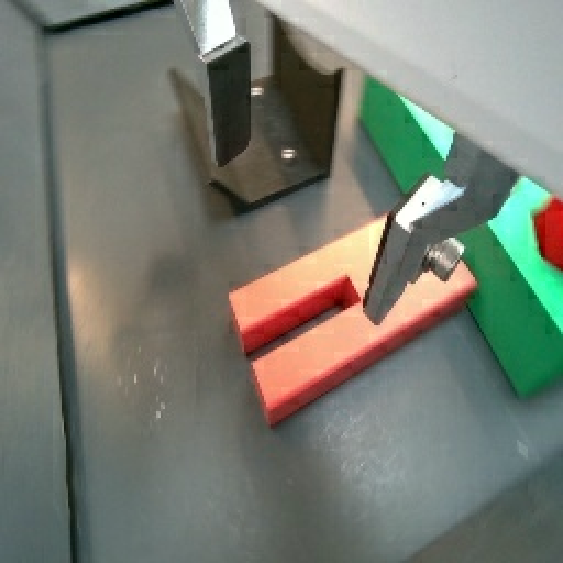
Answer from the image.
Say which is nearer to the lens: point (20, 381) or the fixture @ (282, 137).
Point (20, 381)

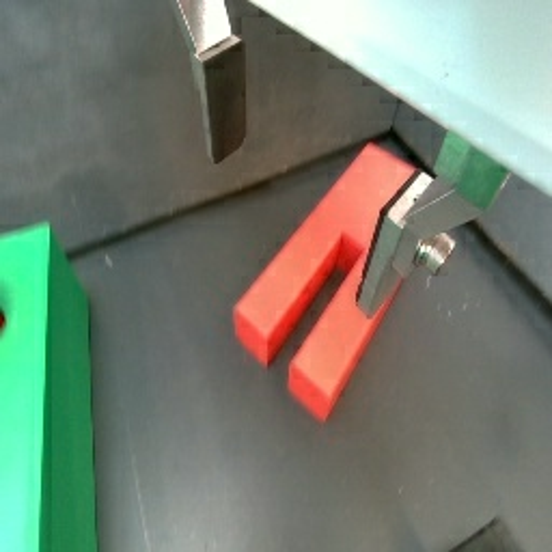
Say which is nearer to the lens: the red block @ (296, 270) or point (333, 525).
Point (333, 525)

